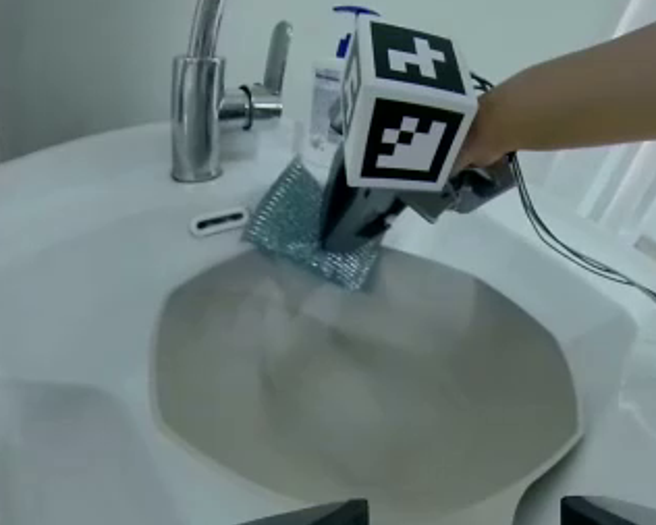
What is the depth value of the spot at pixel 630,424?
4.8 inches

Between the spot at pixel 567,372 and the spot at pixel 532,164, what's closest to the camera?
the spot at pixel 567,372

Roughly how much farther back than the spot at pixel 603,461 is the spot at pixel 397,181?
4.0 inches

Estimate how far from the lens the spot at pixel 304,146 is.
15.3 inches

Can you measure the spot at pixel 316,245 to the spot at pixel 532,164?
39.2 inches

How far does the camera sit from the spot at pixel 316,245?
13.0 inches

